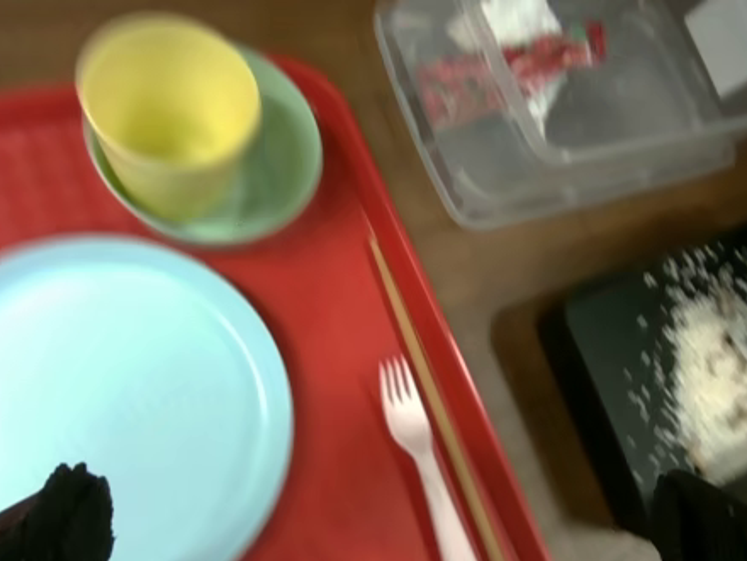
Is the plate at (77,408) within the 57 cm mark from the gripper's fingertips when measured in a straight line? Reply YES or NO.

YES

The cup won't move. To reach it, does the plate at (77,408) go up or down in the image?

up

In the frame, are the jaws right or left of the cup?

right

Would a 50 cm forward shift leave the gripper's fingertips beyond the cup? Reply YES or NO.

YES

